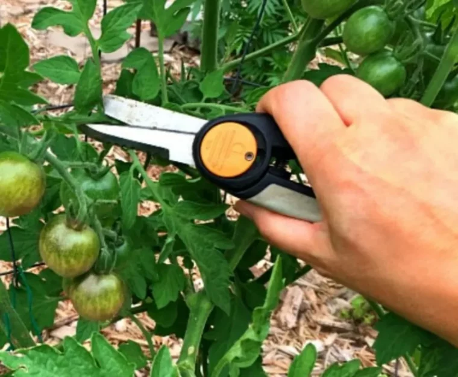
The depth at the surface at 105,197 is 59.8 centimeters.
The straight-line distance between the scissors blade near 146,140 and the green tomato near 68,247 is 9.1 centimeters.
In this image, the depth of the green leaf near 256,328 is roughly 54.6 centimeters.
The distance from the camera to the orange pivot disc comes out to 61.5 centimeters.
